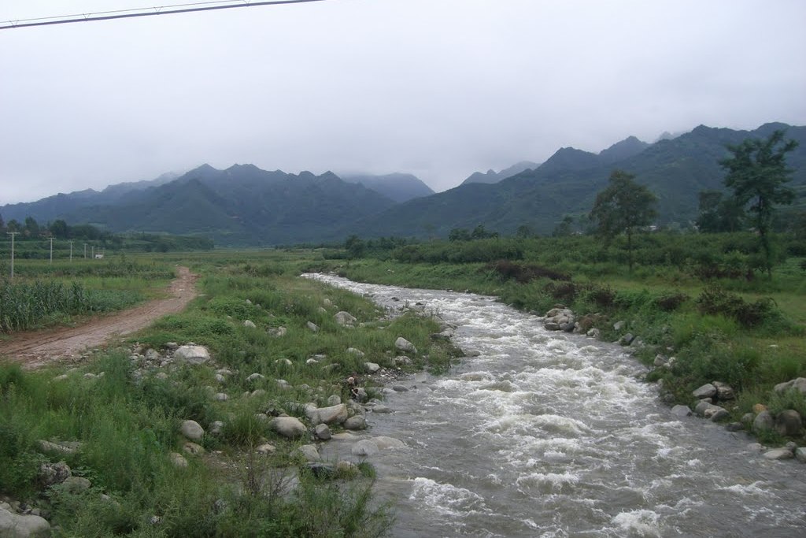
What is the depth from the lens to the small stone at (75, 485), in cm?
579.7
